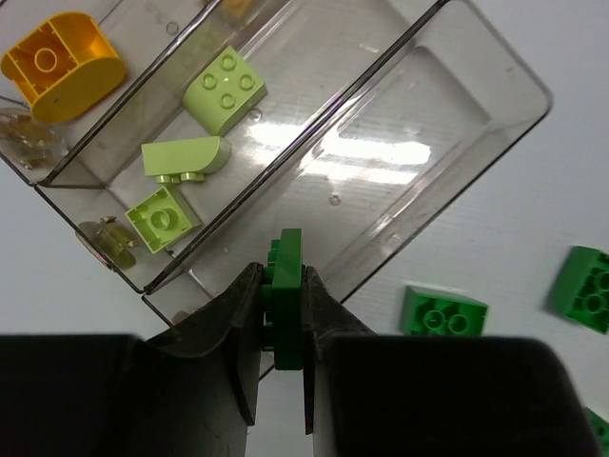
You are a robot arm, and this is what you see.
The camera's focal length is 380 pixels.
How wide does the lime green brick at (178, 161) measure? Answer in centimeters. Looks like 2.3 centimeters.
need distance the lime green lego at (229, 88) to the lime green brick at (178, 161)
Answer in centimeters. They're about 5.5 centimeters apart.
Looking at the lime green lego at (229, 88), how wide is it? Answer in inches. I'd put it at 1.9 inches.
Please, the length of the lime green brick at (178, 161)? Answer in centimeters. 5.2 centimeters.
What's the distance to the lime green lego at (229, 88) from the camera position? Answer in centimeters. Estimated at 22.8 centimeters.
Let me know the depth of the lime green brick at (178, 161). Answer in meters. The depth is 0.221 meters.
